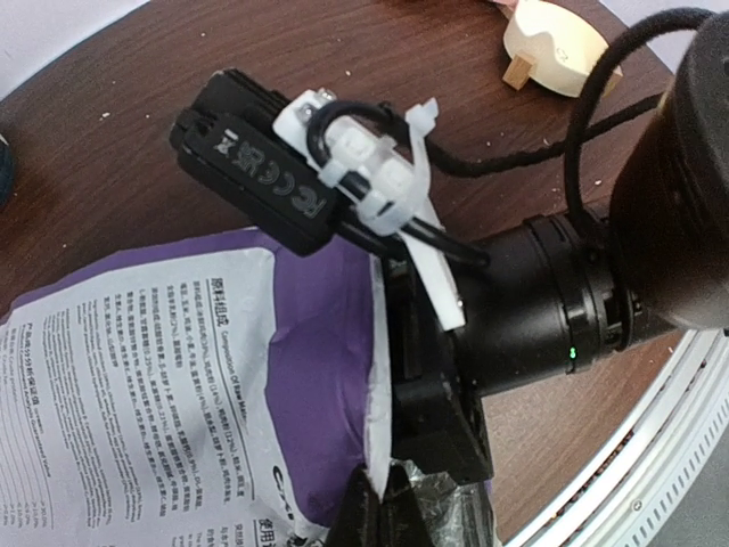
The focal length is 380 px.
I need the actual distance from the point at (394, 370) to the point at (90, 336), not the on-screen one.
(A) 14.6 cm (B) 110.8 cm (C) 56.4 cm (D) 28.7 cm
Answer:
A
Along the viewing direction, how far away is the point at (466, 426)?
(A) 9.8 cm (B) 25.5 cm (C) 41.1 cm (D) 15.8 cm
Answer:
A
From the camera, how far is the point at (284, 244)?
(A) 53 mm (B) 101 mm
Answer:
B
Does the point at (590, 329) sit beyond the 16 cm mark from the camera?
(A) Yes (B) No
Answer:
B
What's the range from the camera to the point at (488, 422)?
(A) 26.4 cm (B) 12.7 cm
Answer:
A
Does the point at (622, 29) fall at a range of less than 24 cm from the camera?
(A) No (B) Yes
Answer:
A
